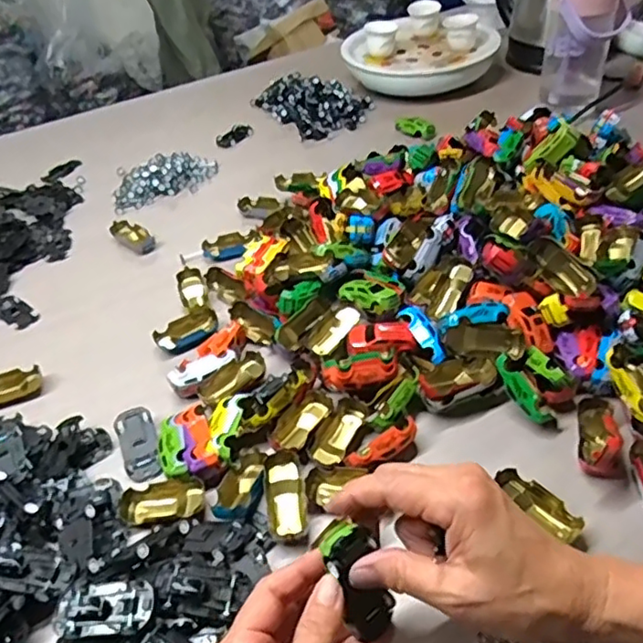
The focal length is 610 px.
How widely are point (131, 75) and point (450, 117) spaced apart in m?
1.556

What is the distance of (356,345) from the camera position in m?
0.541

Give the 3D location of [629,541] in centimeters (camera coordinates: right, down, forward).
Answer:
(20.9, 14.9, 41.6)

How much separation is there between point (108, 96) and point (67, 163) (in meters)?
1.348

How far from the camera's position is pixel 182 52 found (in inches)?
78.05

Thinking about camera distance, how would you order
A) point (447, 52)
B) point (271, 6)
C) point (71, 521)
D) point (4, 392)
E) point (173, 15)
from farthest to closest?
point (271, 6), point (173, 15), point (447, 52), point (4, 392), point (71, 521)

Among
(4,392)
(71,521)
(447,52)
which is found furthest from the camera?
(447,52)

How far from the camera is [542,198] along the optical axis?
2.100 feet

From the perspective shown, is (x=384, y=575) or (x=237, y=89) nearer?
(x=384, y=575)

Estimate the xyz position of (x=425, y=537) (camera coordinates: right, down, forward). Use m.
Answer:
(0.058, 0.122, 0.345)

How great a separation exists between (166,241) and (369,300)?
0.296 meters

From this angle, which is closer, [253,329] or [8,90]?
[253,329]

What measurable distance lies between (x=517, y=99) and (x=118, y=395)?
2.491ft

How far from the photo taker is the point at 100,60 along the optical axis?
7.192 ft

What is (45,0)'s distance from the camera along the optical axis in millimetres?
1957

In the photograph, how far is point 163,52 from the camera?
2.074m

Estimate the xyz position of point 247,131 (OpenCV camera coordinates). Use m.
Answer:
(-0.113, -0.291, 0.939)

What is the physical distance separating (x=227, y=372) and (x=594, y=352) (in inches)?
12.44

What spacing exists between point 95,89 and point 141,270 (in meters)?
1.652

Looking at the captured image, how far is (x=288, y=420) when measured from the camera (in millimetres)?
502

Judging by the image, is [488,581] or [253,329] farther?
[253,329]

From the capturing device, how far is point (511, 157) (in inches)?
27.41

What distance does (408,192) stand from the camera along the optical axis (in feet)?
2.327
